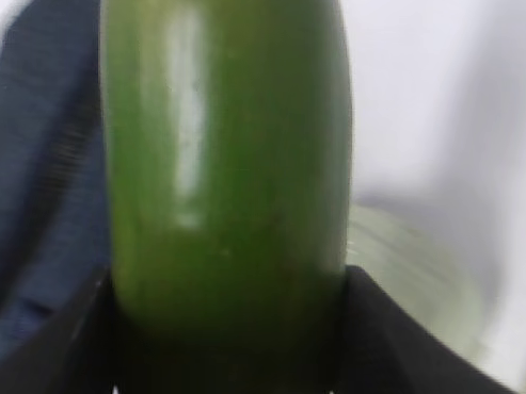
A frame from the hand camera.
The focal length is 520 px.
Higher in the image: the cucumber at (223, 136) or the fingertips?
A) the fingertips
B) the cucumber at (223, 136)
B
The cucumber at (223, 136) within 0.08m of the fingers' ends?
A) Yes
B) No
A
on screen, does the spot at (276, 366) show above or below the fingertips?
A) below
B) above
A
